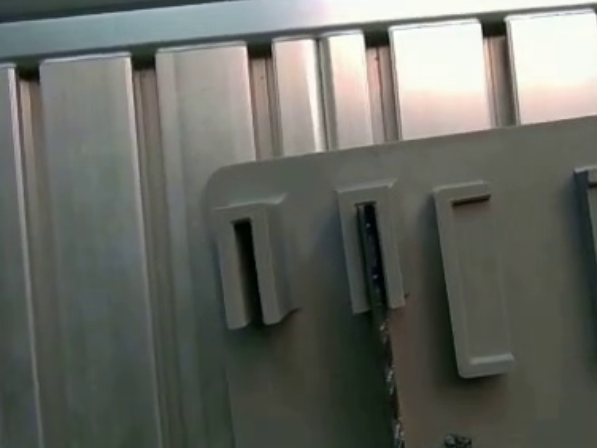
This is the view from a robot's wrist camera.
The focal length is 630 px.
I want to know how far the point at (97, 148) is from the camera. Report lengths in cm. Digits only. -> 21.7
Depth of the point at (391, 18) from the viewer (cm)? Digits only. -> 20.5
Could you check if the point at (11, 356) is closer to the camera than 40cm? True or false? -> true
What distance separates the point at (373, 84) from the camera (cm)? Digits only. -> 20.8
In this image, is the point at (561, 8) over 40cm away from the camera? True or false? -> false
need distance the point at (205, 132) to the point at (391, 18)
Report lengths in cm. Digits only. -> 7.2
